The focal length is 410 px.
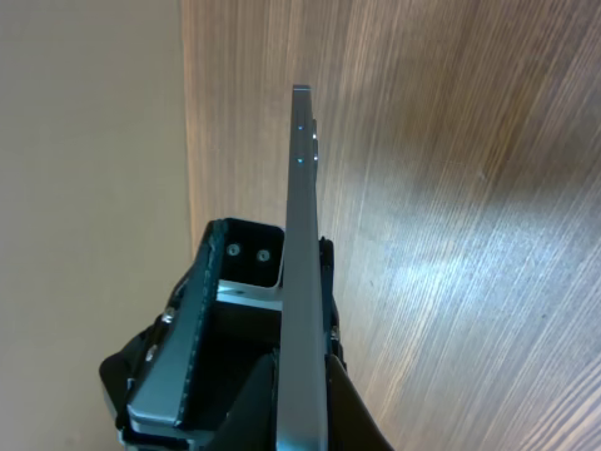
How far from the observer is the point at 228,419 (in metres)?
0.063

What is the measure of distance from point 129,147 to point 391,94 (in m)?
0.334

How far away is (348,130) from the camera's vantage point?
38.6cm

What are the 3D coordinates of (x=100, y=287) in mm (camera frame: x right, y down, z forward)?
(-278, 86, 564)

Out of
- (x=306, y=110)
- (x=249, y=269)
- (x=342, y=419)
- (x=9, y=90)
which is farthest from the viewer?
(x=9, y=90)

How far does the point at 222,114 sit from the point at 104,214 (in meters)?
0.199

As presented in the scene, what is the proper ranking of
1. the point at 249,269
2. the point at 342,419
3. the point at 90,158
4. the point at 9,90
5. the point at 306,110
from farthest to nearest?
the point at 90,158 > the point at 9,90 > the point at 249,269 > the point at 306,110 > the point at 342,419

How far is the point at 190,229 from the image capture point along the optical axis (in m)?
0.653

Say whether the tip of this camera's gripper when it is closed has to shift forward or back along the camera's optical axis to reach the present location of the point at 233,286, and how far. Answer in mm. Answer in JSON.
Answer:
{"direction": "forward", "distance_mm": 145}

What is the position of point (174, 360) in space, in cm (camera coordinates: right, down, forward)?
(-4.8, 5.1, 15.3)

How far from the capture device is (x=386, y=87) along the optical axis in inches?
13.55

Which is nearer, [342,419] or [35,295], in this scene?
[342,419]

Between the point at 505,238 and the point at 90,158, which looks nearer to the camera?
the point at 505,238

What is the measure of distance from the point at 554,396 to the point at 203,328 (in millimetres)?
337

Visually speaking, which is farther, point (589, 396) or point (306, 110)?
point (589, 396)

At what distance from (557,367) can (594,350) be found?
3.5cm

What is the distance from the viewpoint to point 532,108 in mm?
279

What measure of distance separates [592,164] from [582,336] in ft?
0.447

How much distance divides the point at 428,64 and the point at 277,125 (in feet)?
0.597

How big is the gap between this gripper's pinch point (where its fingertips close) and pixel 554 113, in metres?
0.270

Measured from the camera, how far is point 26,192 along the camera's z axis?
435 millimetres

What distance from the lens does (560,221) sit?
293 mm

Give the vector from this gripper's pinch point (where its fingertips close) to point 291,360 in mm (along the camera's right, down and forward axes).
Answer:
(-1, -10, -21)

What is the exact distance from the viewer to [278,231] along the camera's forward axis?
0.256 m

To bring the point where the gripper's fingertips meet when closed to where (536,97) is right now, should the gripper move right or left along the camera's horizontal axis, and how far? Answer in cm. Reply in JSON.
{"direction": "right", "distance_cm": 16.1}

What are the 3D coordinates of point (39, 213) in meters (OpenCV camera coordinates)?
(-0.295, -0.013, 0.456)

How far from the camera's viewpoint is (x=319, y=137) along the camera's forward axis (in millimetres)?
413
